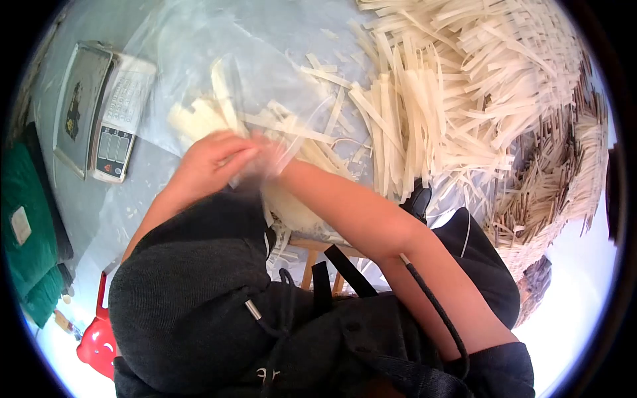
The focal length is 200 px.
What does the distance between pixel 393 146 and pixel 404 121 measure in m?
0.073

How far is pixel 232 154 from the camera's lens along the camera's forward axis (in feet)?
0.820

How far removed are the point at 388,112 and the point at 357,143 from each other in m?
0.109

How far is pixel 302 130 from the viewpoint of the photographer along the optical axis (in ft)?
1.365

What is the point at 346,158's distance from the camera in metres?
0.500

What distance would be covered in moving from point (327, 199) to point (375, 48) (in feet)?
1.251

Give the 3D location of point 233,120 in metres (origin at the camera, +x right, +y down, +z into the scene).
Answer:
(-0.132, -0.126, 0.307)

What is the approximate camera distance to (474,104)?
0.380 metres

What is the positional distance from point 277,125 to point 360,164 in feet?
0.768

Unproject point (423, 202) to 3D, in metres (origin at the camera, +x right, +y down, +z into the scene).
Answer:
(0.333, 0.022, 0.545)

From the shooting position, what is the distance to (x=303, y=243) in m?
0.566

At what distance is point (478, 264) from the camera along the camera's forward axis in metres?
0.313

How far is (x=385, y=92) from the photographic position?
1.313 feet

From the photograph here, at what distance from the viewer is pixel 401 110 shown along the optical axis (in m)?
0.432

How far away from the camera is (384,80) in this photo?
1.257ft

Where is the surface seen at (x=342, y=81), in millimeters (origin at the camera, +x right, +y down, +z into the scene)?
(68, -258, 405)

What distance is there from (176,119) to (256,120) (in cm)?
16.8
